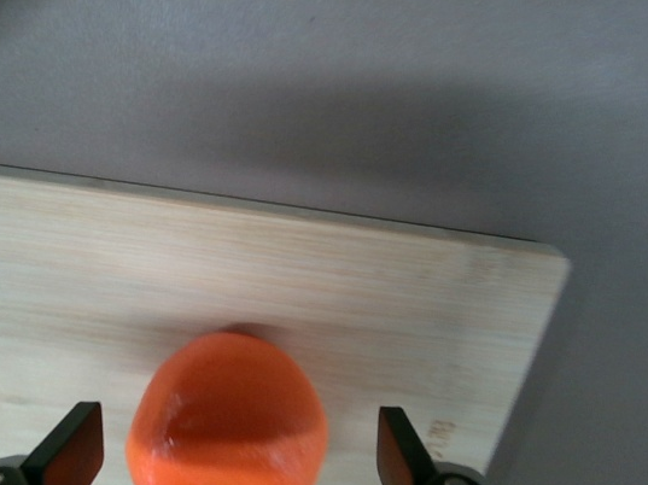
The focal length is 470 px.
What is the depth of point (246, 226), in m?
0.179
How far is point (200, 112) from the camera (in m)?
0.177
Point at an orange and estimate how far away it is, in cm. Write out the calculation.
Pixel: (227, 439)
Edge pixels: (139, 404), (319, 470)
Apparent span = √((319 − 139)² + (470 − 404)²) = 192 px
Real span ≈ 6.7 cm
Depth = focal length × real span / apparent span = 470 × 6.7 / 192 = 16.4 cm
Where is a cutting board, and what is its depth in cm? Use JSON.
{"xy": [64, 285], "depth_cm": 19.2}
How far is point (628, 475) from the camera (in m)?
0.232
